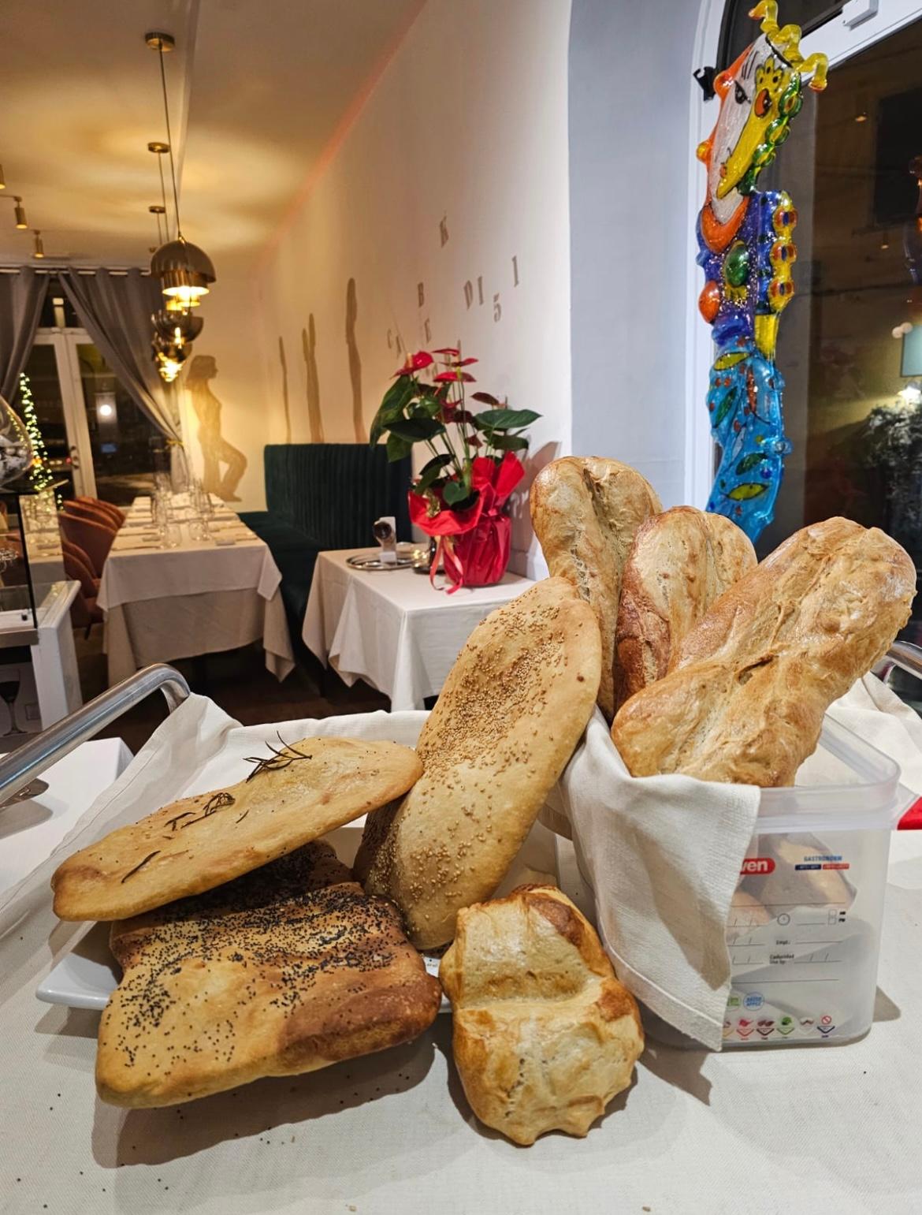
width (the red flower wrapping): 13.0 inches
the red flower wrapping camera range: 89.9 inches
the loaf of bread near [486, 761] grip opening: 4.2 inches
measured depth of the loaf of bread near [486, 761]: 32.0 inches
